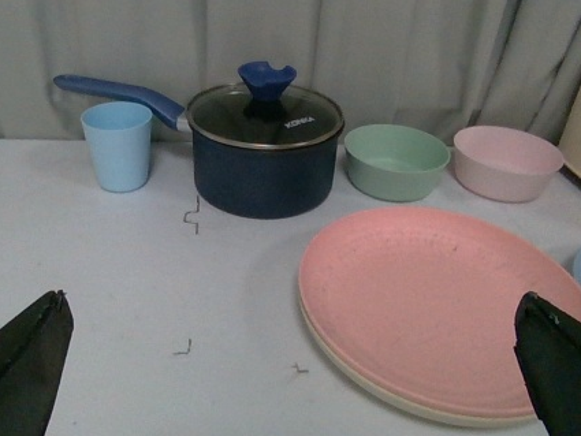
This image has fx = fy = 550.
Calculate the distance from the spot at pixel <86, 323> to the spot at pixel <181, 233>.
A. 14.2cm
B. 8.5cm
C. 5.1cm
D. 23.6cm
A
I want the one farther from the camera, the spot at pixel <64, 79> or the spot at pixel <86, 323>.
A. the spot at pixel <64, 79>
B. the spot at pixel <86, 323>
A
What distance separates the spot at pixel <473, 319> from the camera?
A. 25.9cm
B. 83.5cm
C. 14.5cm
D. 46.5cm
D
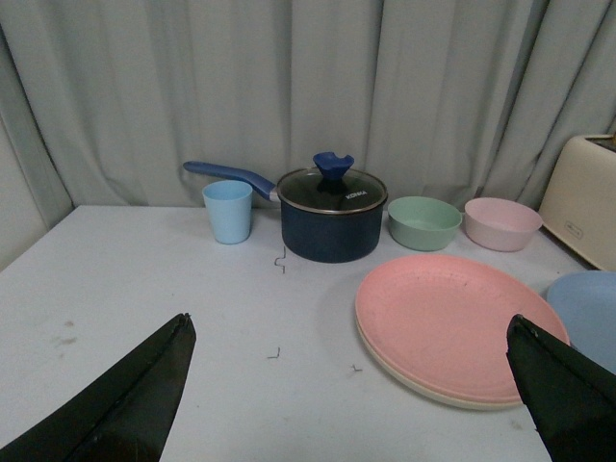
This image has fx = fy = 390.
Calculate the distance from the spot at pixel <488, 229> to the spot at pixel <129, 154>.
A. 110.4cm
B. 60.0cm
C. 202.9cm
B
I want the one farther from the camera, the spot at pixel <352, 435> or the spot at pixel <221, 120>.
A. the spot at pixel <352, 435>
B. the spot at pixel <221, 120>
B
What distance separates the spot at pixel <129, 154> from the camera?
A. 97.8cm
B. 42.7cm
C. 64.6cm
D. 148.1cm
C
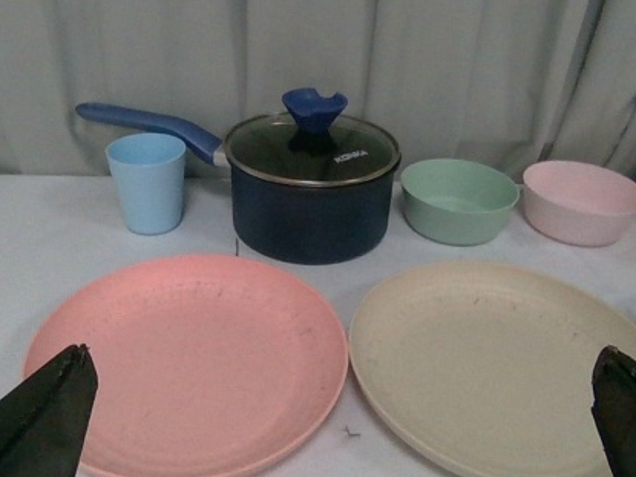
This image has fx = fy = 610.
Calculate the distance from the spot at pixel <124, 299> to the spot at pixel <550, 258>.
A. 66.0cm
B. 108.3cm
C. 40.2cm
C
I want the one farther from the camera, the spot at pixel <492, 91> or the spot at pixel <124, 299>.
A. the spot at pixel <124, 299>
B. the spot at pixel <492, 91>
B
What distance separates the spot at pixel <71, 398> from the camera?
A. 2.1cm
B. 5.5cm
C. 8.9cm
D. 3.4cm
C
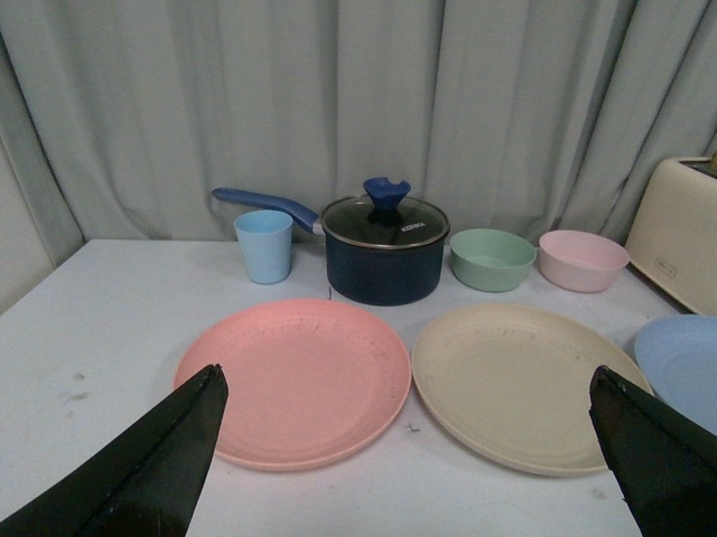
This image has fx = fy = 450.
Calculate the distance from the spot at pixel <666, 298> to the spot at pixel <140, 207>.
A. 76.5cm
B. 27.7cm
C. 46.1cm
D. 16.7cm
A
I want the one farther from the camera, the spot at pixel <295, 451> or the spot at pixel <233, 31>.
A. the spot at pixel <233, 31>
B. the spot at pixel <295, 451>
A
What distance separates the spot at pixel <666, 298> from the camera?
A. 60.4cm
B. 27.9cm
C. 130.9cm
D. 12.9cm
A
